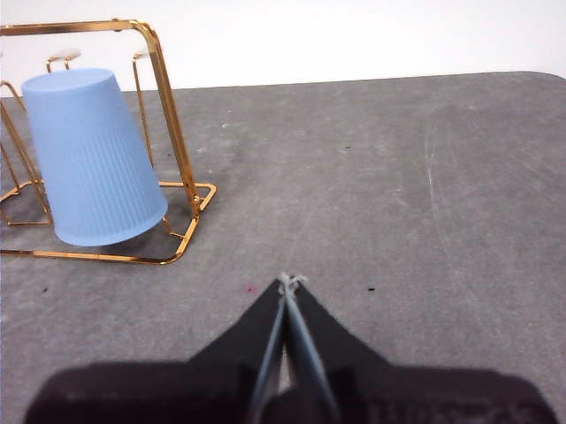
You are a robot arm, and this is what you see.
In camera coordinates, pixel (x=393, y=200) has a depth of 385 mm.
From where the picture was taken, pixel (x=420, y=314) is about 267 mm away.
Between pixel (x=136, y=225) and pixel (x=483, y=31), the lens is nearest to pixel (x=136, y=225).
